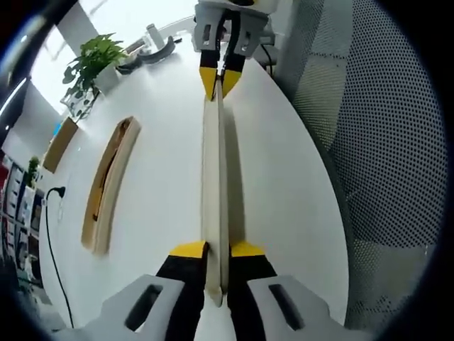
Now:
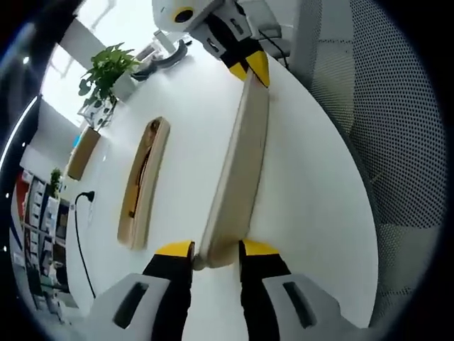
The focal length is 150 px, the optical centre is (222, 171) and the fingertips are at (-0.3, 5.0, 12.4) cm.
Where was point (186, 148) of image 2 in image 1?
[152, 154]
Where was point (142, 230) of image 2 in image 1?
[105, 235]
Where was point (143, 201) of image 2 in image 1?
[106, 204]
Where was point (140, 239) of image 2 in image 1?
[102, 244]
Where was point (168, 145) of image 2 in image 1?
[135, 148]
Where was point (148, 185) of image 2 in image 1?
[112, 188]
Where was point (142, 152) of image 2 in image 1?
[109, 152]
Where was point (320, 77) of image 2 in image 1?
[305, 88]
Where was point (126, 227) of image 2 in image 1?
[89, 231]
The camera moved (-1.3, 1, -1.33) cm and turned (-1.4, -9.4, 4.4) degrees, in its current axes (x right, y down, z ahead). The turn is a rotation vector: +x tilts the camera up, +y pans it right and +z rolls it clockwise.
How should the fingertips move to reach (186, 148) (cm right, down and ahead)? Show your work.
Match in image 1: (152, 154)
Lens distortion: small
Corrected for the turn = (152, 154) rotated by (1.4, 9.4, -4.4) degrees = (179, 156)
Parallax in y = 156 − 148 = 8 px, too small to triangulate
Depth by eye ≈ 22.2 cm
Right of the camera = (x − centre x) × depth ÷ focal length = (186 − 222) × 22.2 ÷ 150 = -5.3 cm
Down from the camera = (y − centre y) × depth ÷ focal length = (148 − 171) × 22.2 ÷ 150 = -3.4 cm
From the fingertips = (right, down, depth) − fingertips = (-5.3, -3.4, 22.2) − (-0.3, 5.0, 12.4) = (-5.0, -8.4, 9.8) cm
Would closing now pinch that exact spot? no
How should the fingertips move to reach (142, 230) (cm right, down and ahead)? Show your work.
Match in image 1: (105, 235)
Lens distortion: too large to triangulate
Depth by eye ≈ 18.5 cm
Right of the camera ≈ -11.5 cm
Down from the camera ≈ 8.6 cm
From the fingertips = (right, down, depth) − fingertips = (-11.5, 8.6, 18.5) − (-0.3, 5.0, 12.4) = (-11.2, 3.6, 6.1) cm
Would closing now pinch that exact spot? no
